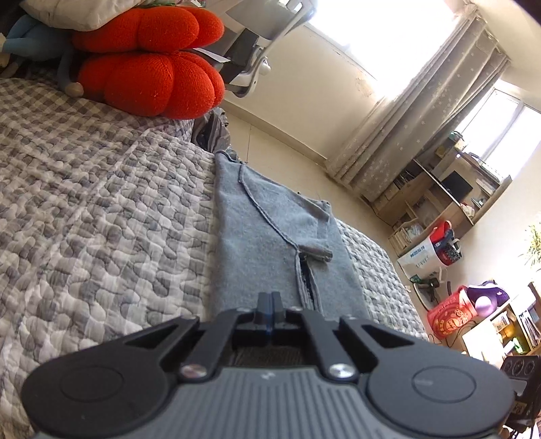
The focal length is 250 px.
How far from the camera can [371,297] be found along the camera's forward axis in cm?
41.8

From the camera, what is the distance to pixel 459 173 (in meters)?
2.010

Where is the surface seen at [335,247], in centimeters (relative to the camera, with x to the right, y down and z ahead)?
(12.0, 1.8, 43.1)

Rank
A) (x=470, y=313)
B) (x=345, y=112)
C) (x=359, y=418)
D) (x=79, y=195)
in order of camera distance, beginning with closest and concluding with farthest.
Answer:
(x=359, y=418)
(x=79, y=195)
(x=470, y=313)
(x=345, y=112)

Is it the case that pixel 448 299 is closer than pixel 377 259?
No

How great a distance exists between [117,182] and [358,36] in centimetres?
244.8

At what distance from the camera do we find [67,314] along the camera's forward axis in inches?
5.62

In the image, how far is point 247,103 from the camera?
208.0 centimetres

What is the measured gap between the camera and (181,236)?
0.919ft

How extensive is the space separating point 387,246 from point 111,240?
7.173ft

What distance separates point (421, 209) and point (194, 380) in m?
2.792

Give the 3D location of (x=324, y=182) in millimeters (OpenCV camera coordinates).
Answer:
(513, -496, 2186)

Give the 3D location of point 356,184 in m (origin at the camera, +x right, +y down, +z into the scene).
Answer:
(0.893, -0.530, 2.374)

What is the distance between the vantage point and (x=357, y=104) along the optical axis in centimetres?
207.7

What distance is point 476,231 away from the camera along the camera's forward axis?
158.6cm

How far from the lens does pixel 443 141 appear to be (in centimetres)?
214.4

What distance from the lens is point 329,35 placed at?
65.22 inches

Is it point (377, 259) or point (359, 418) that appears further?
point (377, 259)

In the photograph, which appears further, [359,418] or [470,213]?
[470,213]

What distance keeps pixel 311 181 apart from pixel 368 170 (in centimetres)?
70.3

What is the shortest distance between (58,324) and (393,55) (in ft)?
9.049

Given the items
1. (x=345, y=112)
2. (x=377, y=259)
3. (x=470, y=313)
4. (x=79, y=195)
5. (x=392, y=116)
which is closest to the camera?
(x=79, y=195)

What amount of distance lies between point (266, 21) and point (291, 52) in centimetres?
126.7
